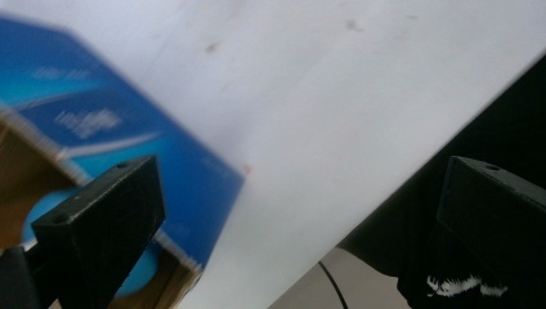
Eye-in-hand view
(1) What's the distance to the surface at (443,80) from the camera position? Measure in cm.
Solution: 28.6 centimetres
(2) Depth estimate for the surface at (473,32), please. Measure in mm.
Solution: 273 millimetres
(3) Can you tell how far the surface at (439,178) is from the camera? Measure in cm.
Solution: 42.8 centimetres
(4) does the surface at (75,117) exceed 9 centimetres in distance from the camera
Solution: Yep
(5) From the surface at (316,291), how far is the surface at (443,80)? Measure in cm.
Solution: 95.7 centimetres
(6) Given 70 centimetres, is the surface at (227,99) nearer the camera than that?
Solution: Yep
